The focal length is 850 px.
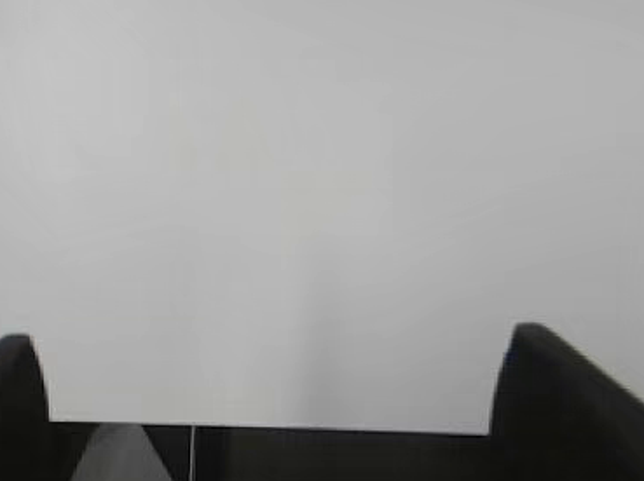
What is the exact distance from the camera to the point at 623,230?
28.9 cm

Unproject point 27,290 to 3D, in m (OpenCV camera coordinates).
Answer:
(-0.096, 0.016, 0.277)

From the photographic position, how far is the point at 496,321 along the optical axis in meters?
0.289

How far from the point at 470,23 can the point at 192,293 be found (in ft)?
0.416

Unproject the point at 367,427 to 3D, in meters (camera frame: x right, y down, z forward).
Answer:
(0.015, 0.063, 0.288)

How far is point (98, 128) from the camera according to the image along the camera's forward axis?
275 mm

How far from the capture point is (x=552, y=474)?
105mm

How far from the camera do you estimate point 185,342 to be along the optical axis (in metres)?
0.282

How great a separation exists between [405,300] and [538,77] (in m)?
0.085

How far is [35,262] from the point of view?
276 millimetres

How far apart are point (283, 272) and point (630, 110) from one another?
0.125m

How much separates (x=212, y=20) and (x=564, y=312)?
0.495 ft

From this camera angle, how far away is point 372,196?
0.283 metres

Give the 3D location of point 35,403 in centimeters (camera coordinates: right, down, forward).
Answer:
(-3.8, 2.2, 11.4)

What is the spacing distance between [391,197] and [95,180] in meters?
0.097

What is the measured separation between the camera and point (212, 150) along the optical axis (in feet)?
0.912

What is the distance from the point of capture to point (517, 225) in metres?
0.286

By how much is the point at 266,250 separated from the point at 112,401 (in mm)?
71
